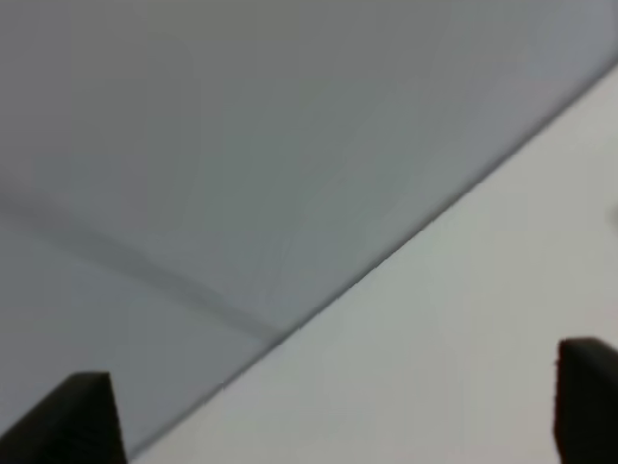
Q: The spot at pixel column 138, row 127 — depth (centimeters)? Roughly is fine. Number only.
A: 39
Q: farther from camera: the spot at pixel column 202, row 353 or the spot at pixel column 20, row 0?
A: spot at pixel column 202, row 353
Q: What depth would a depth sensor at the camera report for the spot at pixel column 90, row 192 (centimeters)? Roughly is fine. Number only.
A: 40
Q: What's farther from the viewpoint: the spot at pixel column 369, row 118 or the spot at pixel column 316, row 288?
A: spot at pixel column 316, row 288
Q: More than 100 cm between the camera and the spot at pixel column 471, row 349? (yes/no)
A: No
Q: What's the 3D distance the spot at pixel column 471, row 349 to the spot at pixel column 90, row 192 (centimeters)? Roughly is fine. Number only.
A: 30
